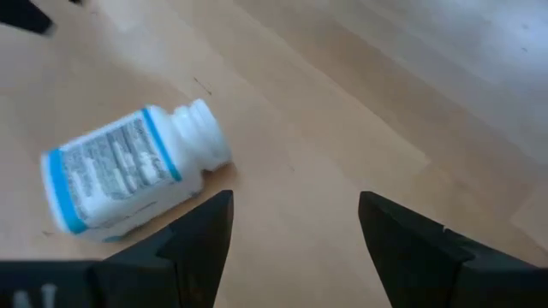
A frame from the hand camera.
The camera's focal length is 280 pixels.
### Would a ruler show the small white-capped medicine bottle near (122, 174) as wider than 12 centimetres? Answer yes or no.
No.

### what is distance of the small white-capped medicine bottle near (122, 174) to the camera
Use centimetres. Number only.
12.8

